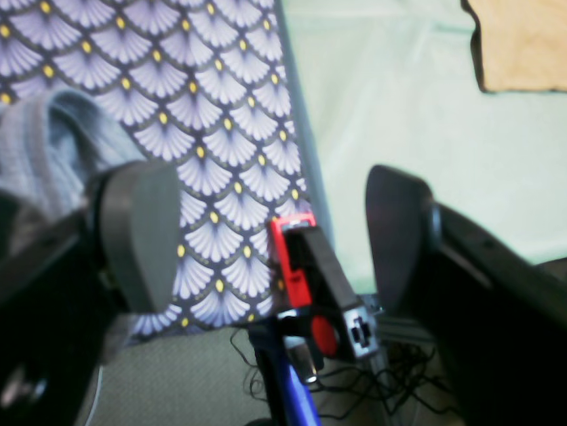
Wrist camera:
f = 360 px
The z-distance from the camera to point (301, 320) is 231 millimetres.
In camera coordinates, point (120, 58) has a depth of 208 millimetres.
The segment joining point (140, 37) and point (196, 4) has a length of 44 millimetres.
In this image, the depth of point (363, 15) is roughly 292 millimetres.
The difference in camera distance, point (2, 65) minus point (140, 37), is -32 millimetres.
